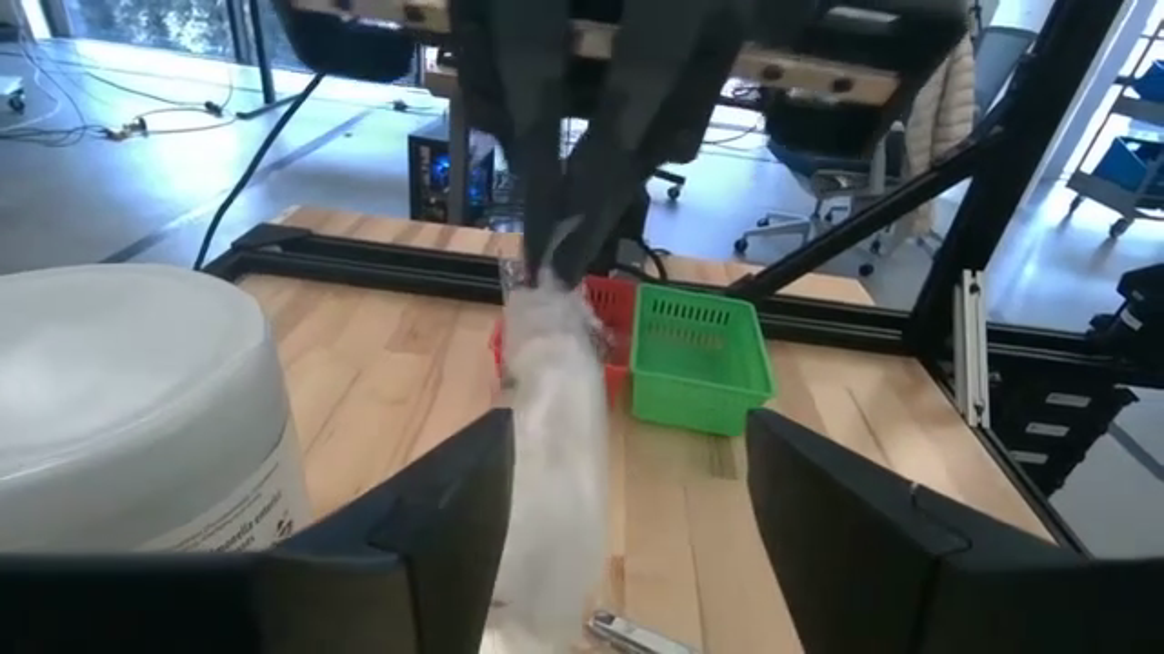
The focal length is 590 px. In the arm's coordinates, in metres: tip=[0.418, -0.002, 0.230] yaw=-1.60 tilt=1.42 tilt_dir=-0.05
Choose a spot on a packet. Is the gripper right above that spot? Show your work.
Packet: pixel (553, 427)
Going straight down, the gripper lands: below the image
Gap right in the image ~ -0.016 m
Gap up in the image ~ 0.023 m
Image right, in the arm's axes = (cos(yaw), sin(yaw)) = (cos(-1.60), sin(-1.60)) = (-0.029, -1.000)
Image up, in the arm's axes = (-sin(yaw), cos(yaw)) = (1.000, -0.029)
Move = gap right * image right + gap up * image up = -0.016 * (-0.029, -1.000) + 0.023 * (1.000, -0.029) = (0.023, 0.015) m
Target = tip + move = (0.418, -0.002) + (0.023, 0.015) = (0.441, 0.013) m
Length of the move = sqrt(0.023**2 + 0.015**2) = 0.027 m
Lined up (within 0.02 m)? 0.027 >= 0.02, so no
